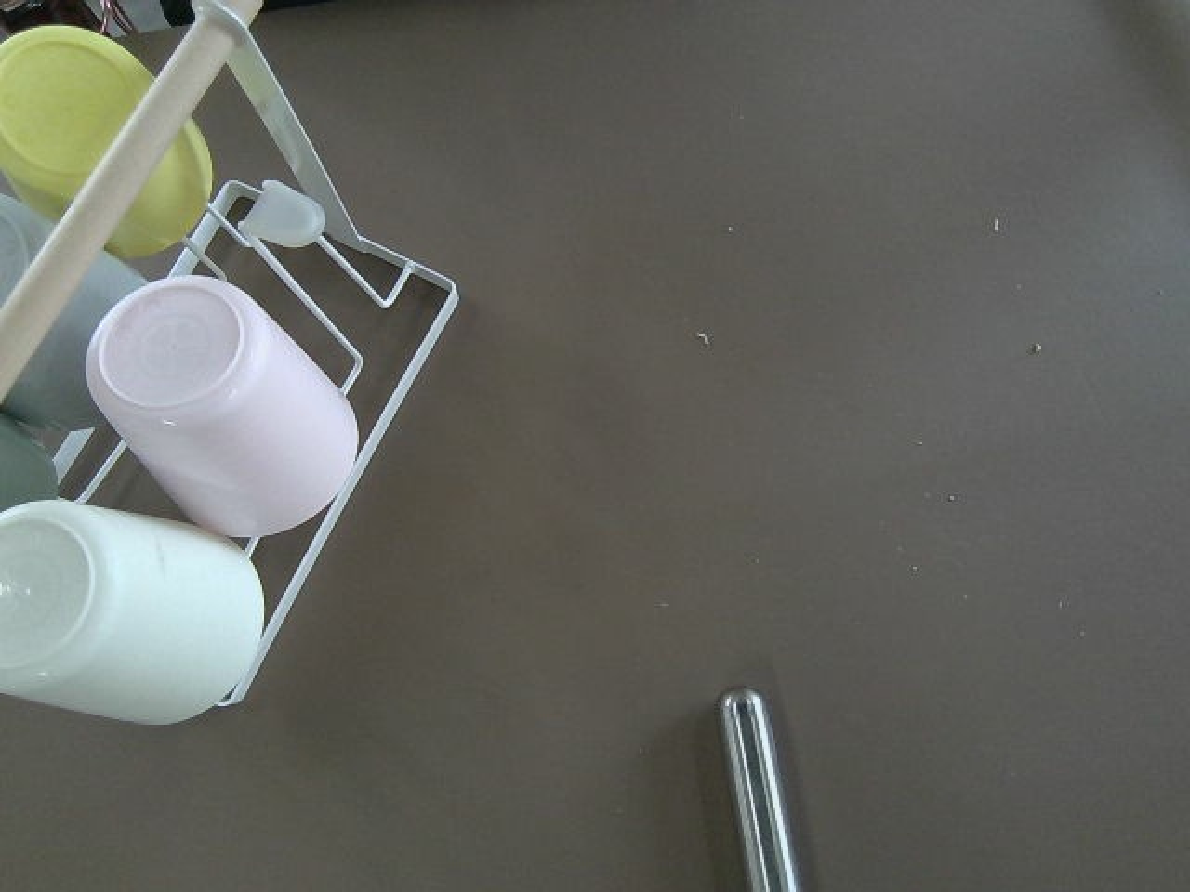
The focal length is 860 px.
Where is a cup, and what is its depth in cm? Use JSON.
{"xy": [131, 612], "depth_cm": 26.1}
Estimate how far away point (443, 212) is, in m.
0.462
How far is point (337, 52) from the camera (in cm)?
48.1
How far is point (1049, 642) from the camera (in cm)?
42.6
